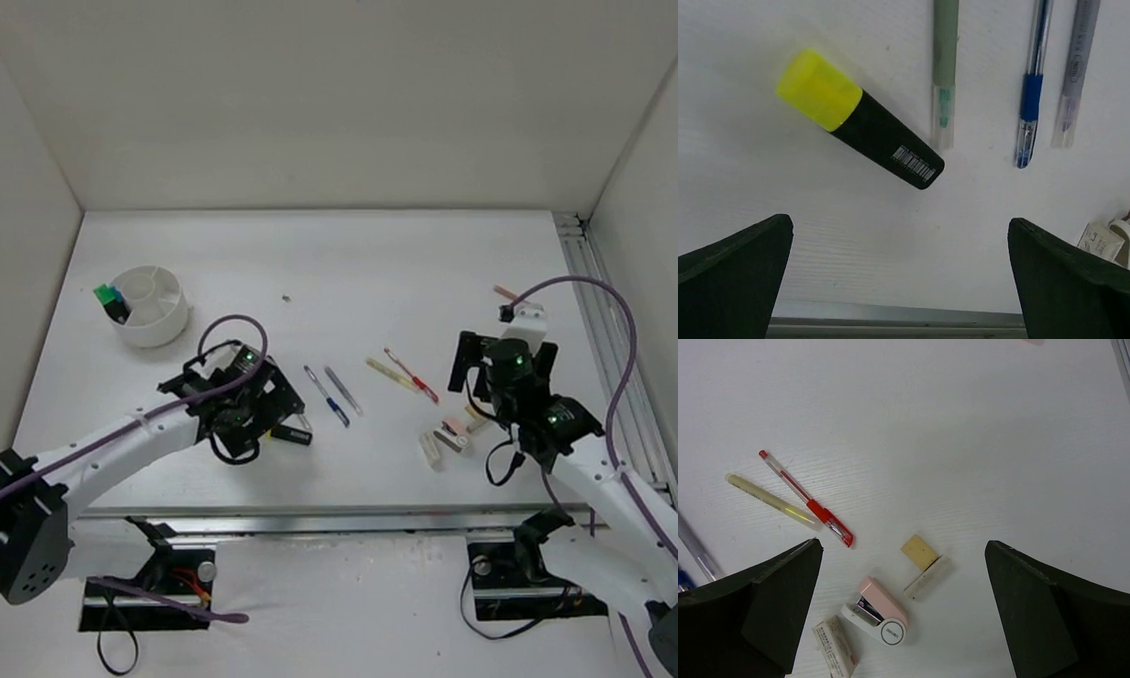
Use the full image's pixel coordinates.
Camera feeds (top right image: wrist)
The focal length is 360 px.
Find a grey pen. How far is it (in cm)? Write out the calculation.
Location: (943, 41)
Edge pixels: (932, 52), (955, 53)
Apparent span = √((955 - 932)² + (53 - 52)²) = 23 px
Real span ≈ 1.2 cm
Distance = focal length · real span / apparent span = 360 · 1.2 / 23 = 18.8 cm
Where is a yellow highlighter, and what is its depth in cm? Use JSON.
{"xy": [857, 118], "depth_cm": 17.2}
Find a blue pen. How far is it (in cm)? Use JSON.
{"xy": [1035, 65], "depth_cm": 21.2}
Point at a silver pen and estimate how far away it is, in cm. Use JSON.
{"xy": [1078, 55], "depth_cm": 21.9}
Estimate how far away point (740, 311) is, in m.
0.107
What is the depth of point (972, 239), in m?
0.276
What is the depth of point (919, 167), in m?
0.205
